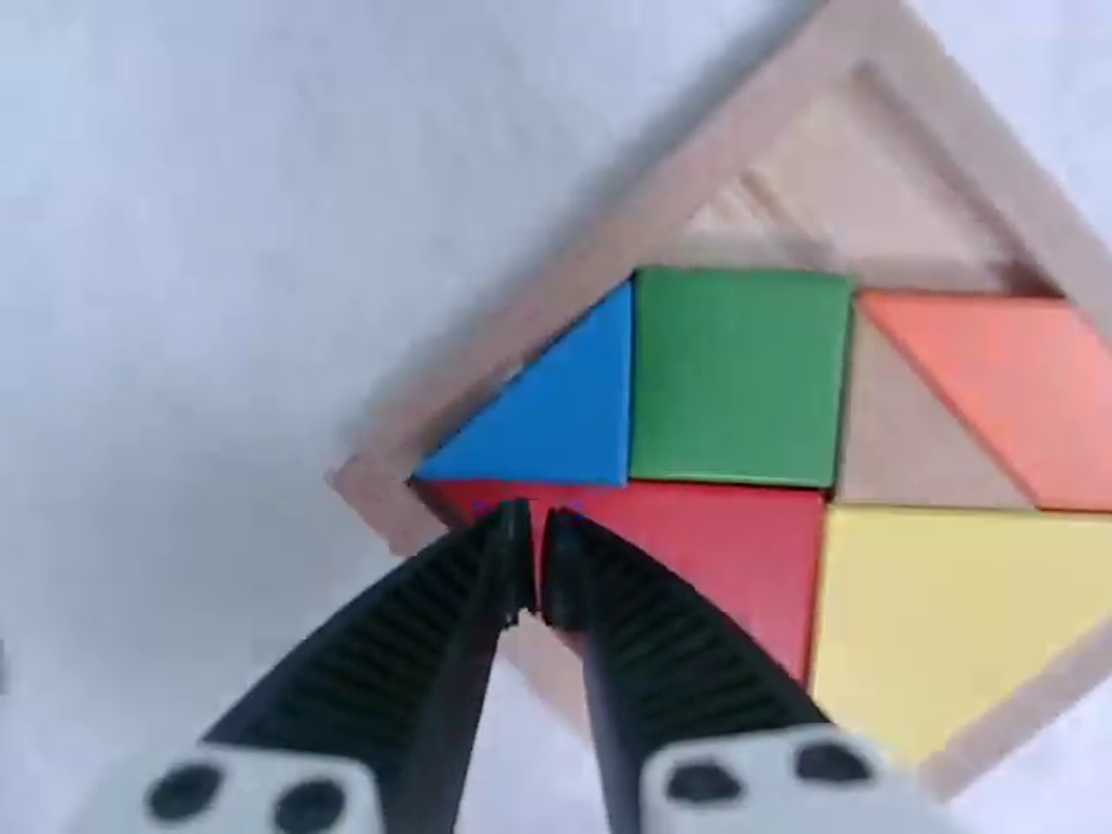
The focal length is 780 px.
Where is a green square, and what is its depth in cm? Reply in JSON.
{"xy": [739, 351], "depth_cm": 12.6}
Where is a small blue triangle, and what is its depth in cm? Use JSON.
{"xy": [558, 424], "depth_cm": 12.9}
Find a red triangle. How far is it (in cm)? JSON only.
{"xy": [742, 542], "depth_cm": 13.2}
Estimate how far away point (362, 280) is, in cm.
13.5
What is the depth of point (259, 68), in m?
0.129
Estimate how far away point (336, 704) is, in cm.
8.6
